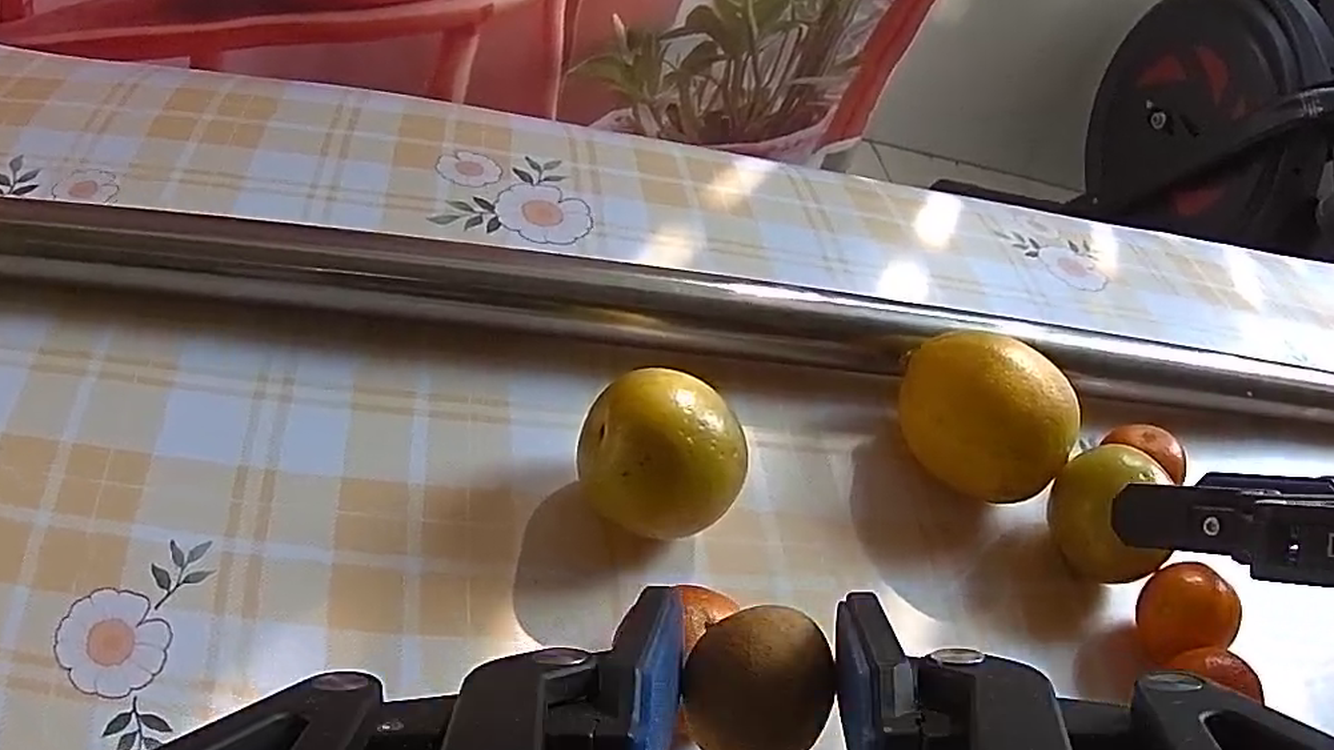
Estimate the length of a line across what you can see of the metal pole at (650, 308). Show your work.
Real size ≈ 2.6 cm
Edges: (646, 346), (655, 267)
Size in the image = √((655 - 646)² + (346 - 267)²) = 80 px
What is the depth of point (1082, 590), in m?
0.325
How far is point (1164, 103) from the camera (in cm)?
132.6
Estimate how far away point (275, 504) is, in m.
0.248
